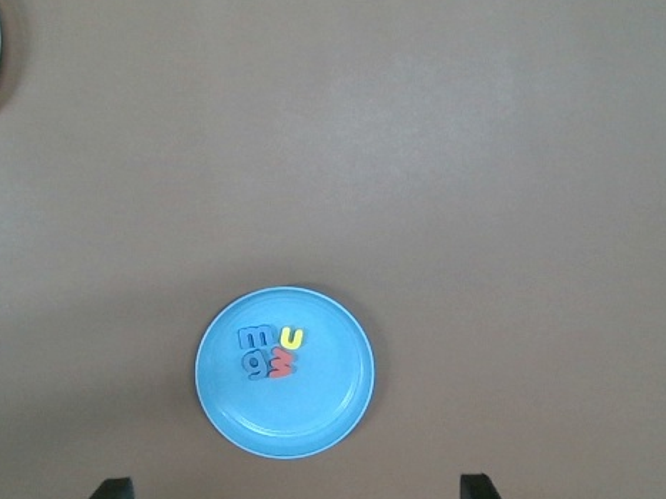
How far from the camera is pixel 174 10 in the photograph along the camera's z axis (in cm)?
58.6

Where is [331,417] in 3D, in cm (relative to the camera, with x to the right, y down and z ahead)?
(-0.2, 19.3, 62.3)

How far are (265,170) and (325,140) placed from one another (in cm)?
7.2

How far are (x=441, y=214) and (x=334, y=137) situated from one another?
144mm

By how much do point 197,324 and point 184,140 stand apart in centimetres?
20.2

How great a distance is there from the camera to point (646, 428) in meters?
0.647

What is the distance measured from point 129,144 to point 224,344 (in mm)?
239

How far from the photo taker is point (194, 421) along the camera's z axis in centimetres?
62.9

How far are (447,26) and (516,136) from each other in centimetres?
13.9

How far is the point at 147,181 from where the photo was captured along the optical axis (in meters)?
0.602

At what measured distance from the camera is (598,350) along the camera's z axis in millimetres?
636

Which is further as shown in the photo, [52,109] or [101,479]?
[101,479]

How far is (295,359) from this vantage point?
62.0cm

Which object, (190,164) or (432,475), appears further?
(432,475)

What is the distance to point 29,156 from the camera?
0.596 meters

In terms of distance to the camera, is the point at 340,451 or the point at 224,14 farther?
the point at 340,451

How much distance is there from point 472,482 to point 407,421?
520 mm

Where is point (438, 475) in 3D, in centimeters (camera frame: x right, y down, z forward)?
(12.7, 27.1, 64.4)

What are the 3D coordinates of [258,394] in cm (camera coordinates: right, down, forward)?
(-8.4, 16.5, 62.1)

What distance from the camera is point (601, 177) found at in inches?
24.26

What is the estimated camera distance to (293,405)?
624mm
